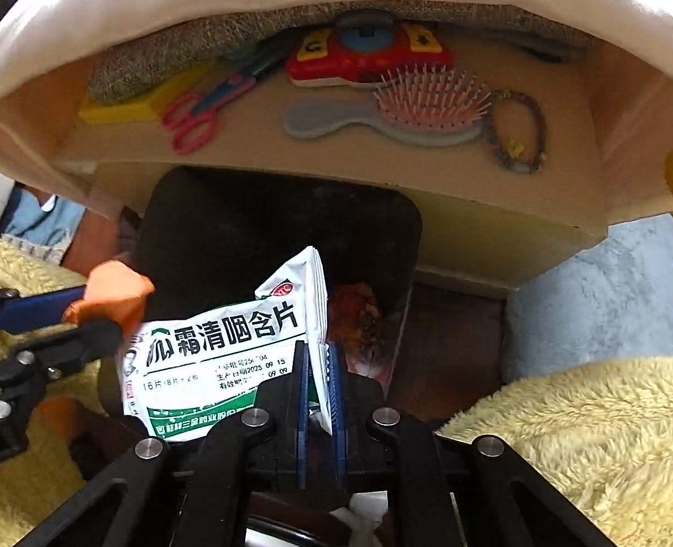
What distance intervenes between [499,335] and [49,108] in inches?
23.04

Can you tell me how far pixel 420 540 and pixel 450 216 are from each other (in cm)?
19.7

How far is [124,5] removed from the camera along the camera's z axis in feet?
0.22

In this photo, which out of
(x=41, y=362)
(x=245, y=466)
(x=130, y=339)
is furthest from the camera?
(x=130, y=339)

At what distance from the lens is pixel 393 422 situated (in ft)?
0.26

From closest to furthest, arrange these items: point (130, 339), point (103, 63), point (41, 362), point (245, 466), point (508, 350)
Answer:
point (245, 466) → point (41, 362) → point (130, 339) → point (103, 63) → point (508, 350)

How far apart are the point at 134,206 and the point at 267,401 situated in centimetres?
42.1

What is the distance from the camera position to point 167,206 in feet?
0.74

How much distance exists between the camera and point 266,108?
0.22 metres

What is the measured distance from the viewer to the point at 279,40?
21.9 cm

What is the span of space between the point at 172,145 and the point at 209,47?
83 millimetres

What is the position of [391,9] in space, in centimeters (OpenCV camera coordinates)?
(3.8, -16.5, 16.5)

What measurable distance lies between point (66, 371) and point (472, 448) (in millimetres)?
142

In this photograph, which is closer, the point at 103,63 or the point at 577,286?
the point at 103,63

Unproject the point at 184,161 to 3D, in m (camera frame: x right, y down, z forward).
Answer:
(-0.110, -0.082, 0.222)

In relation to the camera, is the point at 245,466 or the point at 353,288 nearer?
the point at 245,466

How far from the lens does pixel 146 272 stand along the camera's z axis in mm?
220

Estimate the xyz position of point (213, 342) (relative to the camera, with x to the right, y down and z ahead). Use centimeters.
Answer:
(-4.8, 2.7, 12.5)

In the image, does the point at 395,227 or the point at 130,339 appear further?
the point at 395,227

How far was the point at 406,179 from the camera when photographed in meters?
0.19

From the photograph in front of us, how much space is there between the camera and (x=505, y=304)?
381 mm

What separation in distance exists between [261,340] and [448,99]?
0.570 ft

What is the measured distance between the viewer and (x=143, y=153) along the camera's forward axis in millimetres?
233
